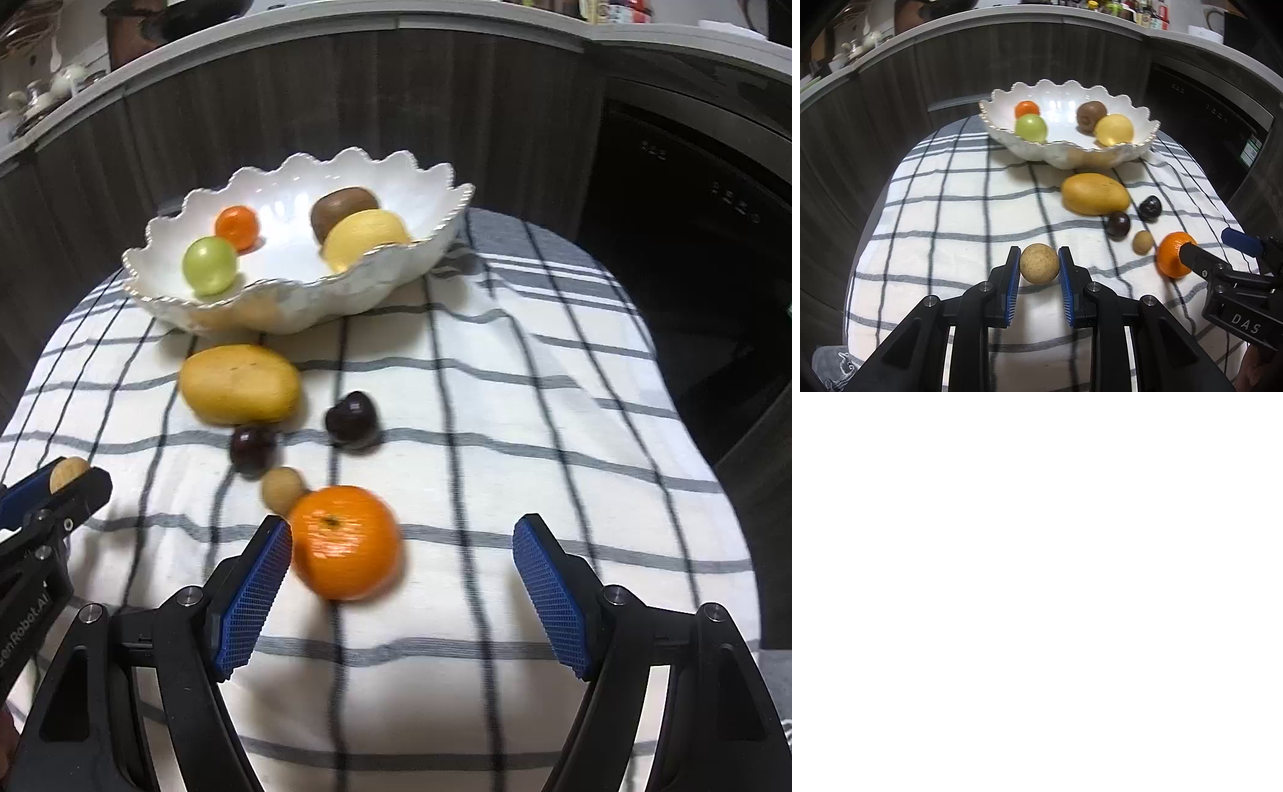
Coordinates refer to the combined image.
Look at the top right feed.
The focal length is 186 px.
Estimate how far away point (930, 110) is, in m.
0.645
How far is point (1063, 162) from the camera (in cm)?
19.6
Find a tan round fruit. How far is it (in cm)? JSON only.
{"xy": [1038, 264], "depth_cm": 10.0}
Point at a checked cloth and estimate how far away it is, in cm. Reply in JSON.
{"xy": [951, 211], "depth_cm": 19.5}
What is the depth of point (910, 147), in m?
0.762
